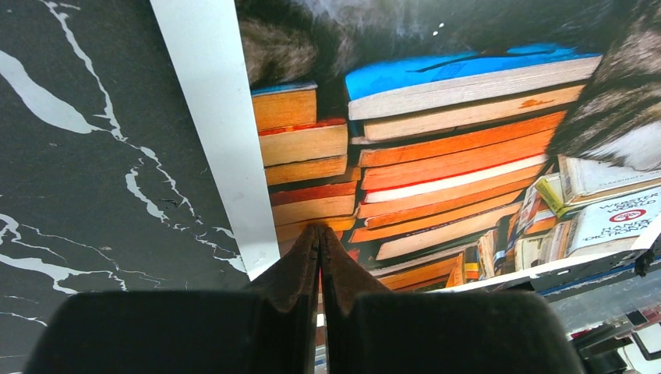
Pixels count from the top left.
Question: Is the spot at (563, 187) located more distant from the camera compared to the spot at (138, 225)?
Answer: Yes

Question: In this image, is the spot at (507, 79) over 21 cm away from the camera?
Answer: No

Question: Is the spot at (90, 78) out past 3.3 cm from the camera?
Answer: Yes

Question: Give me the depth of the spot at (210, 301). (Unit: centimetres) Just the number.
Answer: 3.3

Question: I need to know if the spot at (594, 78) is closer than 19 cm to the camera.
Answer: Yes

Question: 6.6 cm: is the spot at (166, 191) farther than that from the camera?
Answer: Yes

